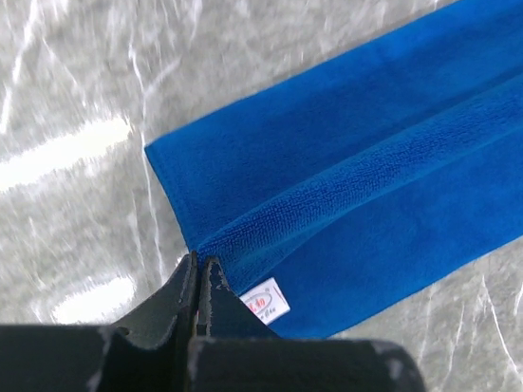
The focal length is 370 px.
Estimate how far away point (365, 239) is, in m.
0.252
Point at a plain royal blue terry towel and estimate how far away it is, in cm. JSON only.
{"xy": [348, 153], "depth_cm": 23.2}
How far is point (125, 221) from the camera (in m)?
0.229
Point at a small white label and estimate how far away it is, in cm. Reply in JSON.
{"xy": [267, 302], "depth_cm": 24.8}
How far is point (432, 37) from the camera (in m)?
0.235
